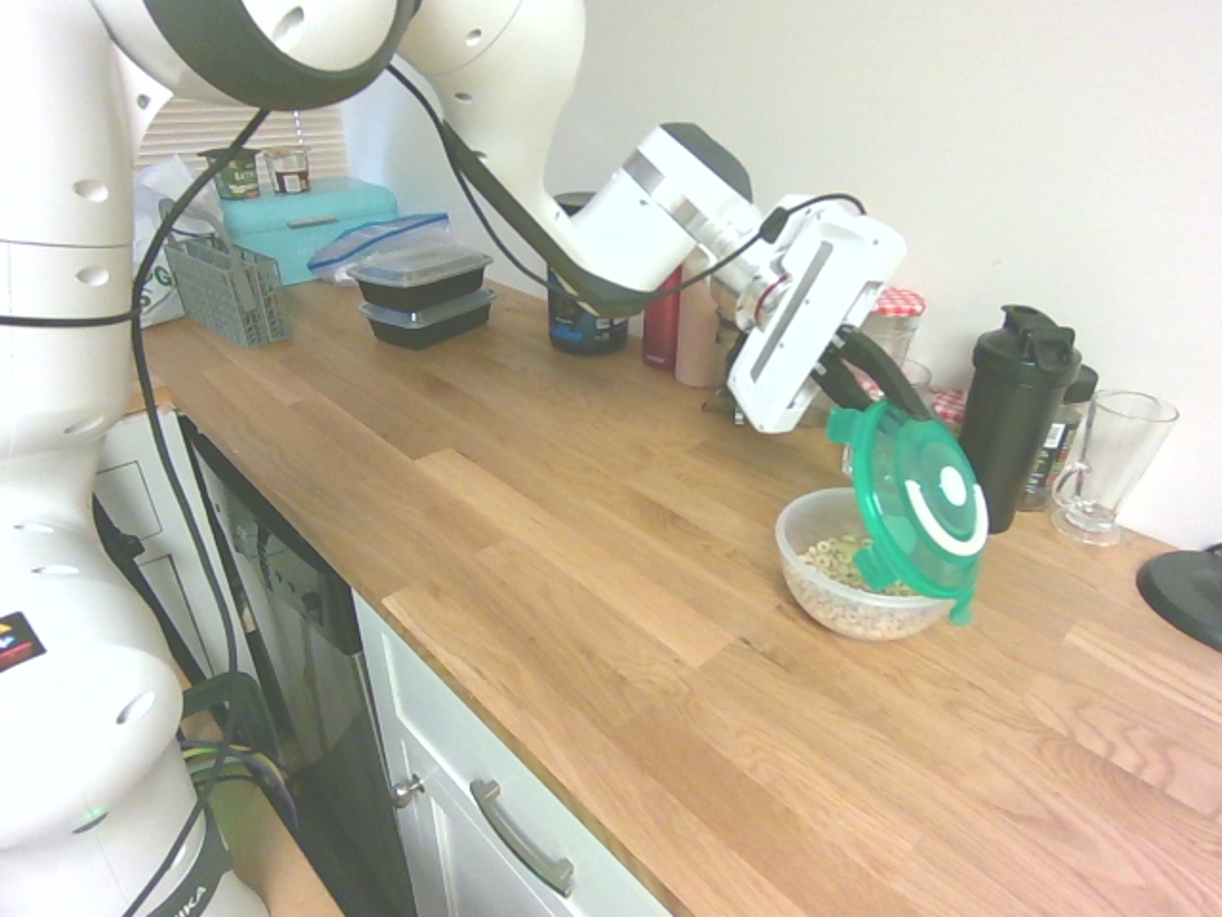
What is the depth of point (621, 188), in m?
0.62
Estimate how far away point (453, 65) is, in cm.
43.0
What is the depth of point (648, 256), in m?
0.63
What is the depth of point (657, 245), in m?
0.63
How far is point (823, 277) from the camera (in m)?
0.60
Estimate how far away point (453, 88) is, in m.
0.45
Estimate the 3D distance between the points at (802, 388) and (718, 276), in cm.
12.5
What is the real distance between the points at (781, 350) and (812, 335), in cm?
3.6
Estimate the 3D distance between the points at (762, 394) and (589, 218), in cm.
21.5
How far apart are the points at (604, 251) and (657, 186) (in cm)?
6.7
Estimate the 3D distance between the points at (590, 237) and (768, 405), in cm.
21.2
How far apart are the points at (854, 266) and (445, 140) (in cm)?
31.4
